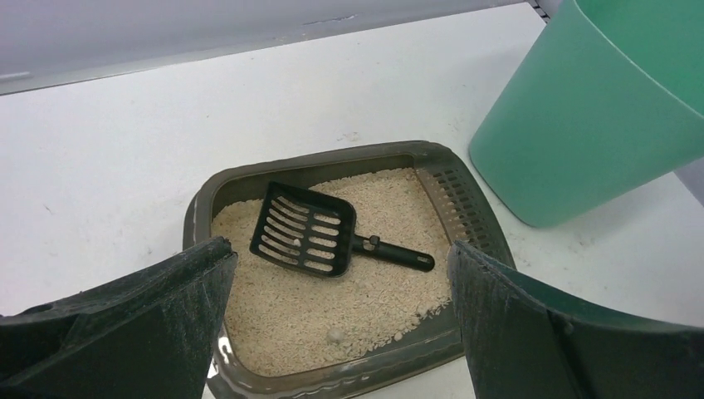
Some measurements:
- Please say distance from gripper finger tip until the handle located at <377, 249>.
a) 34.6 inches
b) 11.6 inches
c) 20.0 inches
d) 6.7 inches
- b)
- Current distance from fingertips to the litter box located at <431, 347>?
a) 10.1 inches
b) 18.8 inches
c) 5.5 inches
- a)
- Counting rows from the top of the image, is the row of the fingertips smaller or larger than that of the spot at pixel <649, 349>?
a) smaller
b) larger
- a)
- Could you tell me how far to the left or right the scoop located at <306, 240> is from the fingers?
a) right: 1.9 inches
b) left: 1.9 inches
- b)
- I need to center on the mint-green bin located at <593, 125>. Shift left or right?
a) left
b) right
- b)
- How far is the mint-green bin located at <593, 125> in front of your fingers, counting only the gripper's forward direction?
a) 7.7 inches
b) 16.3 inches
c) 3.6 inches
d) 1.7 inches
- a)
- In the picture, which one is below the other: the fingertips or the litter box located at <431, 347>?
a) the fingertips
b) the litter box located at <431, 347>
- b)
